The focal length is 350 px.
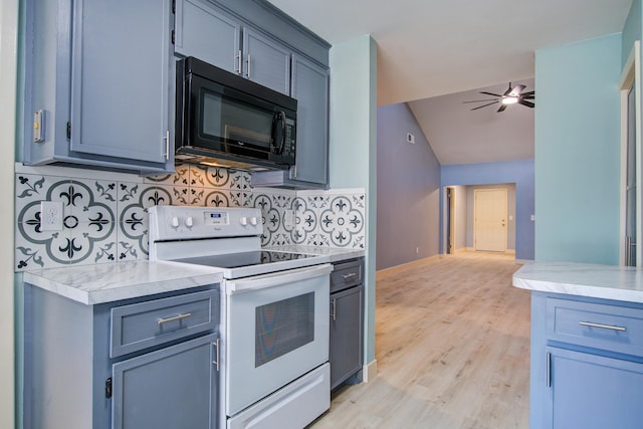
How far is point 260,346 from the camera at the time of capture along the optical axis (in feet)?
5.06

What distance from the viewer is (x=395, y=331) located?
345 centimetres

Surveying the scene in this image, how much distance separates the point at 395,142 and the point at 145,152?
5.96 m

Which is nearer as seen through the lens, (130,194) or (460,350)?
(130,194)

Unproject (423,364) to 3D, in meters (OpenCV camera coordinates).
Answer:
(0.77, 1.13, 2.68)

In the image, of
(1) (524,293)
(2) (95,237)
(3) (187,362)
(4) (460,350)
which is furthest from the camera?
(1) (524,293)

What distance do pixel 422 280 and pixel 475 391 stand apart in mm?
3963

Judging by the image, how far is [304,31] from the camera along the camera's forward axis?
2332 mm

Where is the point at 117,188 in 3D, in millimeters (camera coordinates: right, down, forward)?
(-960, -123, 1665)

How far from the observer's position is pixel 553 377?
1285 mm

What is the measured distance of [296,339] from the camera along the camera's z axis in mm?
1751

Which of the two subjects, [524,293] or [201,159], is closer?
[201,159]

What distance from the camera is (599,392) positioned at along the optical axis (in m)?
1.21

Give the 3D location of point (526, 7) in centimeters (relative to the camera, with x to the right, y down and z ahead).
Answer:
(119, -120, 206)

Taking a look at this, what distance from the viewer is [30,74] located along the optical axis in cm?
140

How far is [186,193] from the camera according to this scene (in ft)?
6.43

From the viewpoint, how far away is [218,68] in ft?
5.62

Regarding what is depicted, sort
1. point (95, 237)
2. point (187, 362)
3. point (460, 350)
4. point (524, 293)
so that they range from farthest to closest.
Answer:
point (524, 293) → point (460, 350) → point (95, 237) → point (187, 362)

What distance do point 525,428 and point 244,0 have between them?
108 inches

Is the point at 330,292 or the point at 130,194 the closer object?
the point at 130,194

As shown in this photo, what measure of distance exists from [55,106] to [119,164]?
28cm

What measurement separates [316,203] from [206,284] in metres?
1.35

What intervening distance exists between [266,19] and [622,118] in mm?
2316
